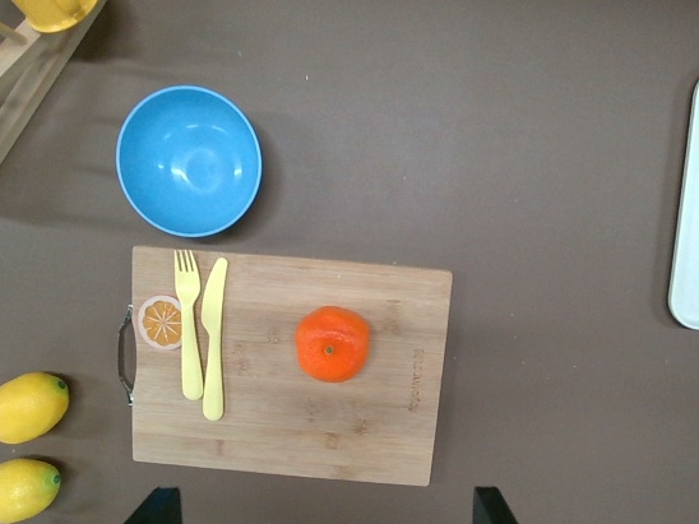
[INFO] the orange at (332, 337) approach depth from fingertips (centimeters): 29.3
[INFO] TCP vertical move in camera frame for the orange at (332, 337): up
